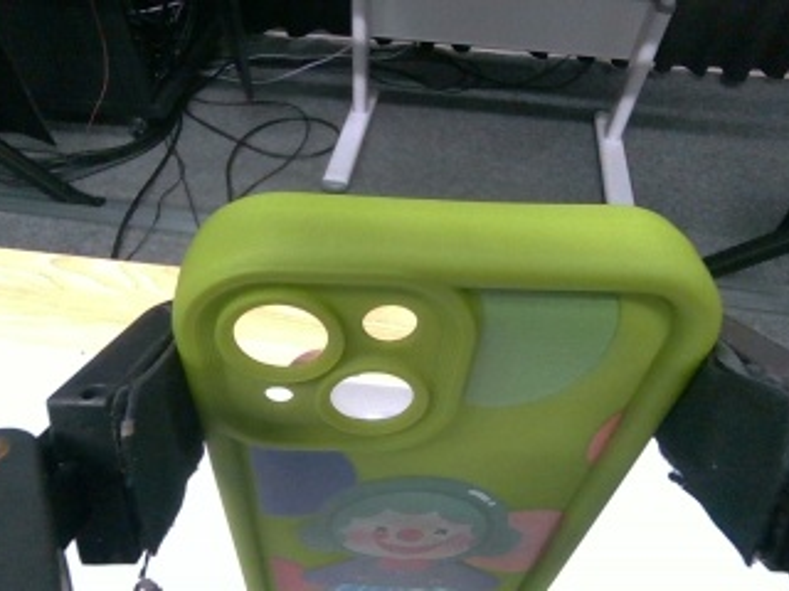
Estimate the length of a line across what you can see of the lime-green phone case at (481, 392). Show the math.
True span ≈ 7.2 cm
Edges: (193, 392), (679, 392)
Span in pixels = 679 - 193 = 486 px
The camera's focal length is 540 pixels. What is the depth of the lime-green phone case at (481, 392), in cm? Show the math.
Depth = focal length × true span / span in pixels = 540 × 7.2 / 486 = 8.0 cm
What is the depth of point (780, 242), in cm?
105.1
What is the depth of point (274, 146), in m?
1.57
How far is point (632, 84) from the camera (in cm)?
140.3
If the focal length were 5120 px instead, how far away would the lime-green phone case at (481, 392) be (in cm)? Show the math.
Depth = focal length × true span / span in pixels = 5120 × 7.2 / 486 = 75.9 cm
